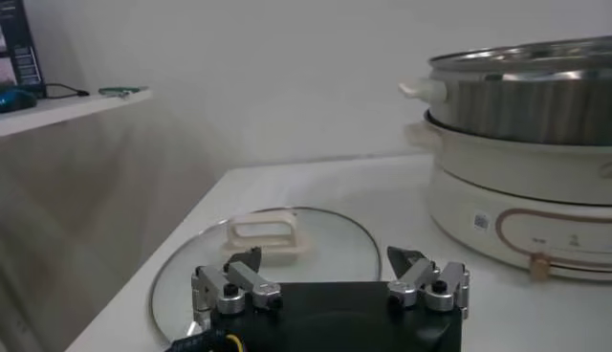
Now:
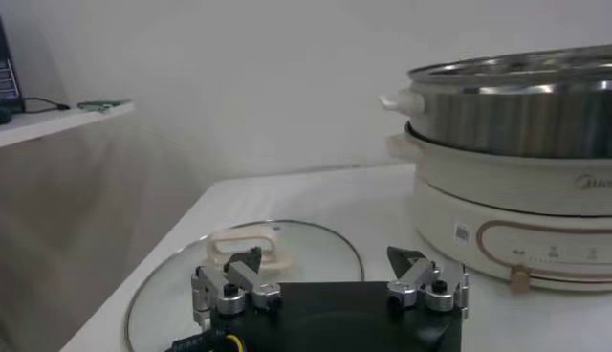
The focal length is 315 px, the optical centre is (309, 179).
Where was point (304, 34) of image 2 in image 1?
[321, 22]
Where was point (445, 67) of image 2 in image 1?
[467, 55]
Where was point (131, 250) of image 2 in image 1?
[147, 235]
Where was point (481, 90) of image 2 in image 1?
[504, 77]
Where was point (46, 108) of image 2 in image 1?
[67, 94]
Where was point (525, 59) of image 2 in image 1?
[549, 48]
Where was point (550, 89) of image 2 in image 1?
[577, 75]
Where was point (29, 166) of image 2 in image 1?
[50, 152]
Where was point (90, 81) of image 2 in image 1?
[109, 68]
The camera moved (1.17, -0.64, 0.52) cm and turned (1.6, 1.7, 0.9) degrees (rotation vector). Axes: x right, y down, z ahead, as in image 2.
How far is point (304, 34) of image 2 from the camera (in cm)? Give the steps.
Same point in image 1: (321, 22)
Lens distortion: small
Without the rotation = (321, 22) rotated by (-1.6, -1.7, -0.9) degrees = (309, 33)
Shift in x = 309 - 304 = 5 px, too small to triangulate
Depth ≈ 64.2 cm
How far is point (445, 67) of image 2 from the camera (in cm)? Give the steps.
Same point in image 1: (467, 55)
Lens distortion: small
Without the rotation = (467, 55) rotated by (-1.6, -1.7, -0.9) degrees = (452, 64)
Shift in x = 452 - 445 = 7 px, too small to triangulate
Depth ≈ 46.3 cm
